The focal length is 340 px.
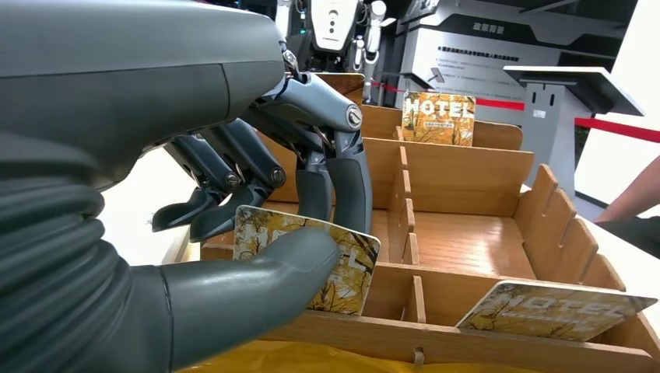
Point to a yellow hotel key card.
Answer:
(342, 273)

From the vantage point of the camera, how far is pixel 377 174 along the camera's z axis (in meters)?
0.189
